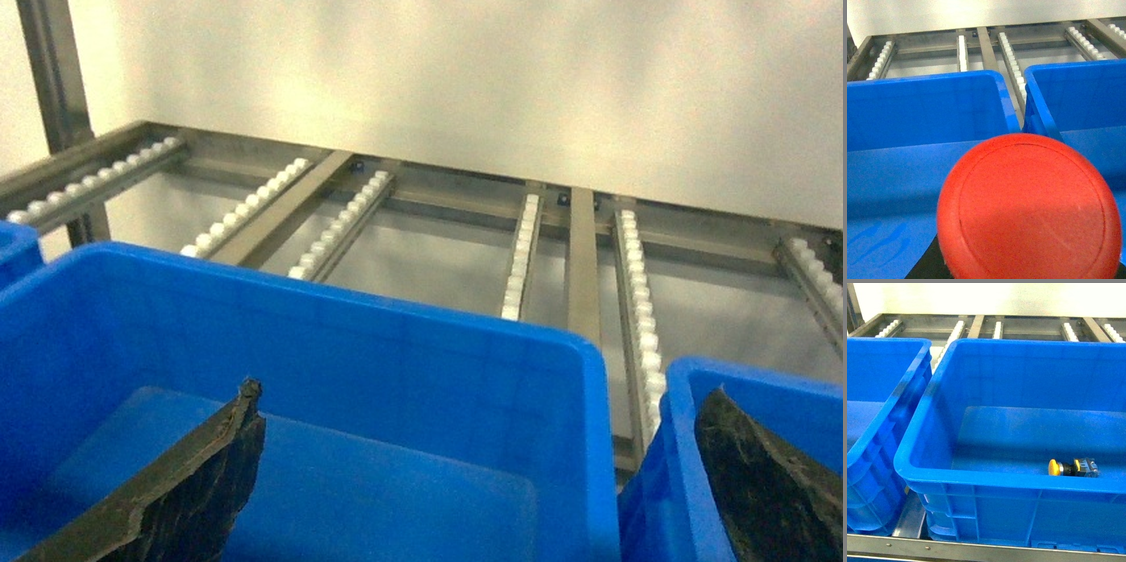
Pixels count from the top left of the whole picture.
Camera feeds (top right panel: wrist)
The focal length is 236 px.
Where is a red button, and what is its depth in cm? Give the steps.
Location: (1029, 206)
Opposite edges: (937, 206), (1116, 206)
Size in the image = 1116 - 937 = 179 px
Real size: about 5.2 cm
Depth = focal length * real size / size in the image = 236 * 5.2 / 179 = 6.9 cm
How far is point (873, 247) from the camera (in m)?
0.362
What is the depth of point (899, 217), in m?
0.395
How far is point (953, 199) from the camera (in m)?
0.070
